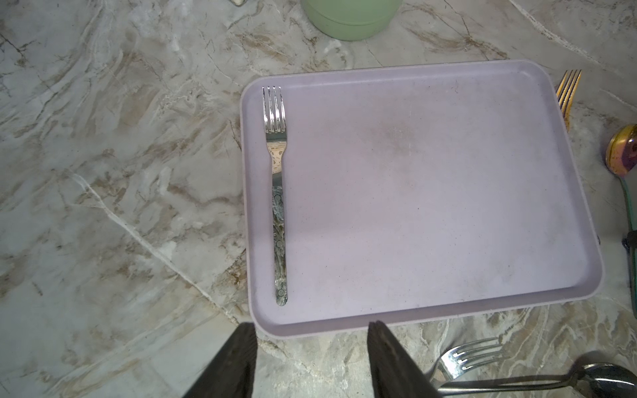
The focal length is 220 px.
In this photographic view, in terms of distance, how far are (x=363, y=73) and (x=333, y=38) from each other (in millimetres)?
63

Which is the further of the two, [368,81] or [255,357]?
[368,81]

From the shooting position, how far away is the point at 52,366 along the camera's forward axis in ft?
0.703

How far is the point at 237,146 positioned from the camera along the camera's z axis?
10.12 inches

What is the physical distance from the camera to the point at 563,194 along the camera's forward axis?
26.3 centimetres

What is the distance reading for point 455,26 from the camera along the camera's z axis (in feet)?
0.975

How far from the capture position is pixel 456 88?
0.279m

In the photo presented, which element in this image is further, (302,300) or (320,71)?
(320,71)

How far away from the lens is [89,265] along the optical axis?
23.0 centimetres

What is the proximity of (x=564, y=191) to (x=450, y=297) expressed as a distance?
0.614 ft

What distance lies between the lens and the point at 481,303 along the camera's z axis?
238 millimetres

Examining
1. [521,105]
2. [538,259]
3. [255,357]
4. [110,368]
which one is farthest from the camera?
[521,105]

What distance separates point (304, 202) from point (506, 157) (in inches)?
9.77

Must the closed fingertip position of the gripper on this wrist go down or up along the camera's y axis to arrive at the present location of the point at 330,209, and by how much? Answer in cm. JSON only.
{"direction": "up", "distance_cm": 4.4}

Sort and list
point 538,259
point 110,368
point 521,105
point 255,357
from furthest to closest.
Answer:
point 521,105 > point 538,259 > point 110,368 > point 255,357

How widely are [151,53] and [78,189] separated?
16.9 cm

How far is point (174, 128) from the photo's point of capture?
0.842 ft

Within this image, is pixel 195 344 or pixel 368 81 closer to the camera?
pixel 195 344

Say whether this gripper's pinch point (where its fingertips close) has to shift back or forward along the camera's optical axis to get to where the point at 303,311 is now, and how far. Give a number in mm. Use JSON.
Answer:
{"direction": "forward", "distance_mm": 134}

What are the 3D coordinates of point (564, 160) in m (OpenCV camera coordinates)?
(0.301, -0.050, 0.269)

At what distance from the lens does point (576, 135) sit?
279 mm

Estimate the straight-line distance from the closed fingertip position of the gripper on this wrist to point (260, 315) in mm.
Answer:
151

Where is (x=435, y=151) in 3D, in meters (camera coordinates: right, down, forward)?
(0.143, -0.058, 0.264)

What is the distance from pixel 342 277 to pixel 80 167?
0.308 meters

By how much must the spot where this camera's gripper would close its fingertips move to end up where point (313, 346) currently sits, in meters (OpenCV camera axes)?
(-0.002, 0.086, 0.132)

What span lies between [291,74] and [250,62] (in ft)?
0.186

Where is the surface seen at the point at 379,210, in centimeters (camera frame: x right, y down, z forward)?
(7.2, 0.7, 24.9)
